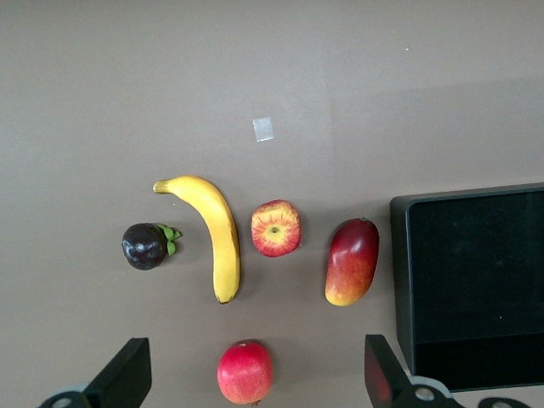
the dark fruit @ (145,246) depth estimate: 47 cm
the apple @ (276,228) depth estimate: 45 cm
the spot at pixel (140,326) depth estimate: 54 cm
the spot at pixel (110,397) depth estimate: 12 cm
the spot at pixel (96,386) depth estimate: 12 cm
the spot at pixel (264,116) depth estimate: 49 cm
